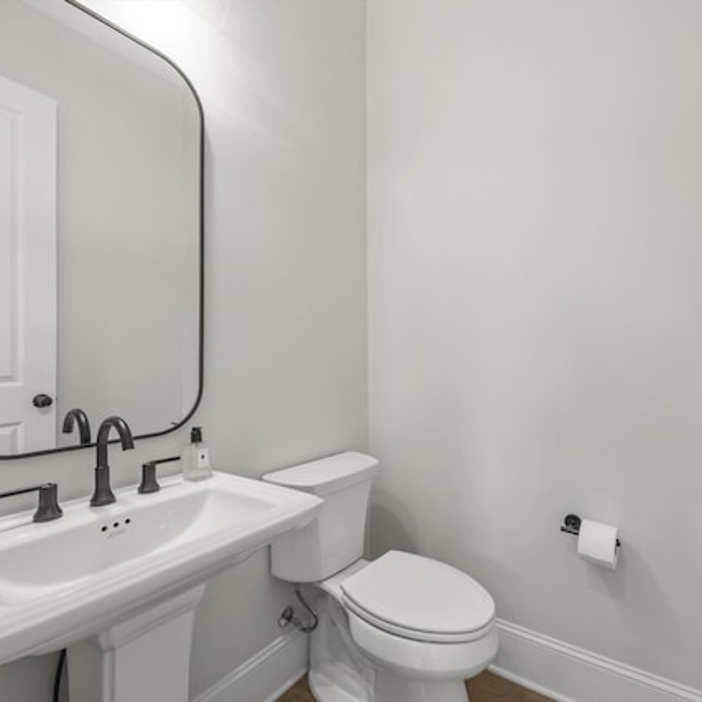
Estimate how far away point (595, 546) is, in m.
1.326
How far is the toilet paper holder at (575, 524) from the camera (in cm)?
143.6
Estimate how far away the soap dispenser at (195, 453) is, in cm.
116.8
